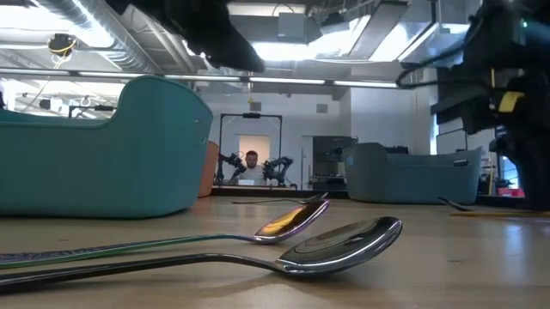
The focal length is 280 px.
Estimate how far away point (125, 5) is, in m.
0.378
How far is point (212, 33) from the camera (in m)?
0.334
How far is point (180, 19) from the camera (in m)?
0.277
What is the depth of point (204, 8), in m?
0.316
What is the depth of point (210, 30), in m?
0.324
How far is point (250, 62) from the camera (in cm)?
34.6
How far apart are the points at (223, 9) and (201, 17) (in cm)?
2.6
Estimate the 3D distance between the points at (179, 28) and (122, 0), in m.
0.153
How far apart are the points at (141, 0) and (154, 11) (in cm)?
2.4
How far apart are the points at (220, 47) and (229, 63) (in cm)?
4.9
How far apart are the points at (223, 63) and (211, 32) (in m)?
0.058
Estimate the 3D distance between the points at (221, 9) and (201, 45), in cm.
4.6
